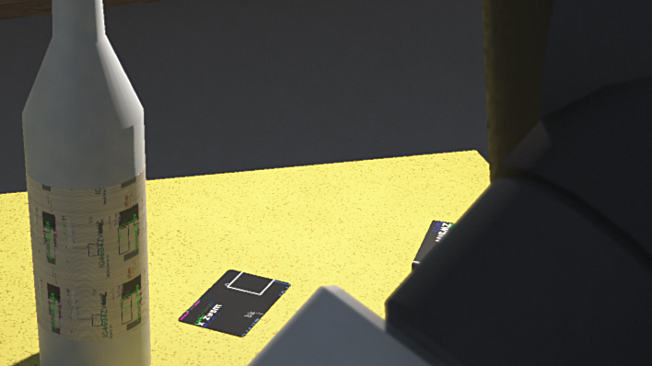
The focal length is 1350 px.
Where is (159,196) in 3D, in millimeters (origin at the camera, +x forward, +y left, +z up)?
(1166, 144, -12)

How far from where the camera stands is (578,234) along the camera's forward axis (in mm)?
306

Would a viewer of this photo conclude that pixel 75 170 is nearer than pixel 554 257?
No

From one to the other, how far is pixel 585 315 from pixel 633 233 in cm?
2.2

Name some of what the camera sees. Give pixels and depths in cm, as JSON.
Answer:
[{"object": "card", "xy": [235, 303], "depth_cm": 100.4}, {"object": "bottle", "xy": [87, 196], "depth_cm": 83.2}]

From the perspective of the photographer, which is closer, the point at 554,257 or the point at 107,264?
the point at 554,257

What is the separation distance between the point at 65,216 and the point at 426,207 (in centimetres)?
40.8

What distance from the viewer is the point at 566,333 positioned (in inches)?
11.82

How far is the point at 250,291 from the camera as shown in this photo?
102.1cm

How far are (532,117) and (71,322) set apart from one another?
1.509ft

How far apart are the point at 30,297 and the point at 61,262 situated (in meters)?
0.16

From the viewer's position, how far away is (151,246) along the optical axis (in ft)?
3.55

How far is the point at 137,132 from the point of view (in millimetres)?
841

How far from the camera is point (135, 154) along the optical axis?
0.84 m

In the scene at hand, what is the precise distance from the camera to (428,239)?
1049 millimetres

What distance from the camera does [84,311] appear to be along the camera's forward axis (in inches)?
34.13

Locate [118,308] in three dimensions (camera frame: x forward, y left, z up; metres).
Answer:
(0.874, 0.135, -0.082)

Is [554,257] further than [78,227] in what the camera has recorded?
No
